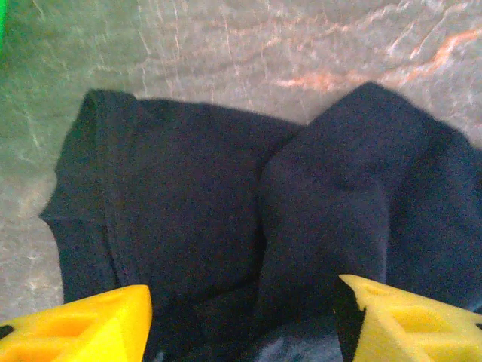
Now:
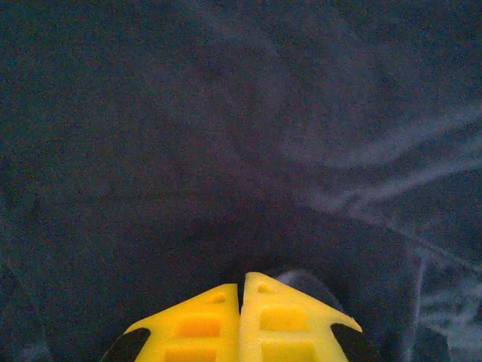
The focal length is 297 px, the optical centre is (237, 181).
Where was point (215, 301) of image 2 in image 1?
on the gripper
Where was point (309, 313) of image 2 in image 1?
on the gripper
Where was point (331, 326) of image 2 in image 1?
on the gripper
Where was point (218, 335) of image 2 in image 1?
on the gripper
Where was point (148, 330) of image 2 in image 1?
on the gripper
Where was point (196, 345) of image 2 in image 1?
on the gripper
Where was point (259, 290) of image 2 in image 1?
on the gripper
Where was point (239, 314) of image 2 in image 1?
on the gripper
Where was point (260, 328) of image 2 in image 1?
on the gripper
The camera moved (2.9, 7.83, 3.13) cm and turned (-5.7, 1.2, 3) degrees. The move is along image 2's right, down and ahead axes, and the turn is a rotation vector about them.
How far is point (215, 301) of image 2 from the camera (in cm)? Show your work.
Same point in image 1: it moves with the camera, so can't triangulate
Estimated depth ≈ 7.8 cm
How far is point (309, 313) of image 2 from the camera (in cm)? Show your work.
Same point in image 1: it moves with the camera, so can't triangulate
Estimated depth ≈ 6.9 cm
